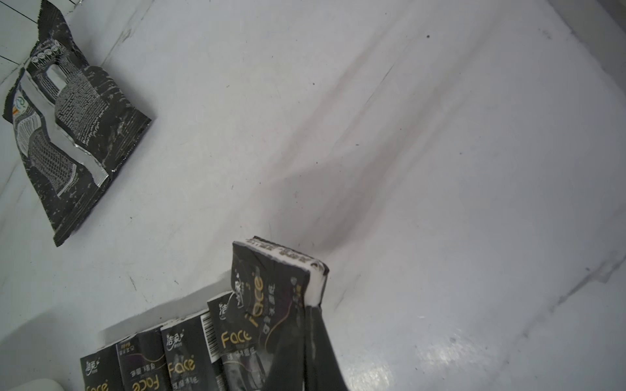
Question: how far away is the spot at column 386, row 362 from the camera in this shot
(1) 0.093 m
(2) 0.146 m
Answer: (2) 0.146 m

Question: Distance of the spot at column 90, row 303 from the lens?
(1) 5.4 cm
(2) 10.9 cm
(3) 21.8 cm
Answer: (3) 21.8 cm

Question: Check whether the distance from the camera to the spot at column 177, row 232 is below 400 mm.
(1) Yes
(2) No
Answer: (1) Yes

